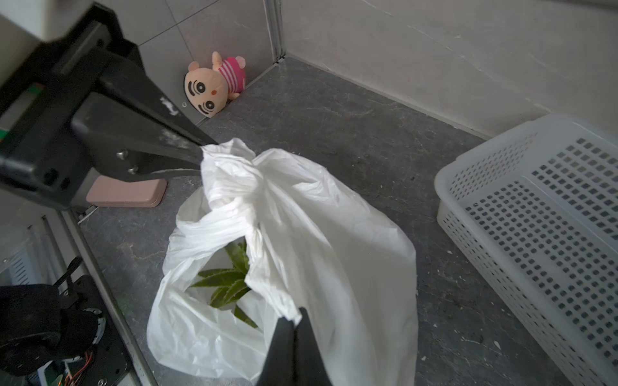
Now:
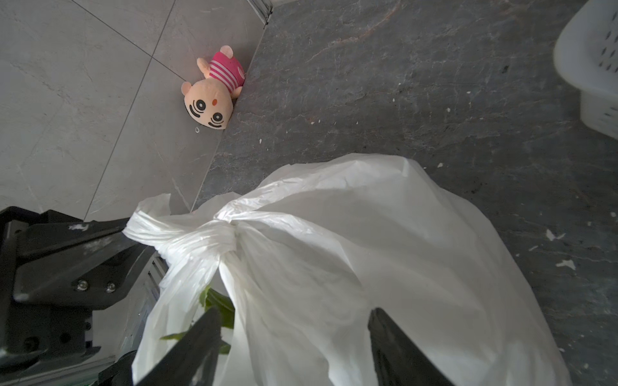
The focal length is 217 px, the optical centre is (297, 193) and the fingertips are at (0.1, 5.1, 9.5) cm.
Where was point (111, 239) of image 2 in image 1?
[188, 146]
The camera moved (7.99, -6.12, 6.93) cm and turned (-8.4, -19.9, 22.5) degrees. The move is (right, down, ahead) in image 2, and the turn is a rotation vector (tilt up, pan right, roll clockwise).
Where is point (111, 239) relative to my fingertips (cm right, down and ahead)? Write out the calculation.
In image 1: (188, 146)
Lens distortion: small
Without the rotation = (188, 146) rotated by (8.4, 19.9, -22.5) degrees = (254, 148)
Parallax in x = 254 - 111 = 143 px
Pixels from centre = 254 - 297 = -43 px
Depth = (focal length · move right - pixels from centre · move ahead) / parallax = (217 · 7.99 - (-43) · 6.93) / 143 = (1733.83 - (-297.99)) / 143 = 2031.82 / 143 = 14.2 cm
Right of the camera ≈ -12.2 cm
Down from the camera ≈ 2.8 cm
From the fingertips = (right, down, depth) - fingertips = (-12.2, 2.8, 14.2) - (0.1, 5.1, 9.5) = (-12.3, -2.3, 4.7) cm
Between the fingers? no
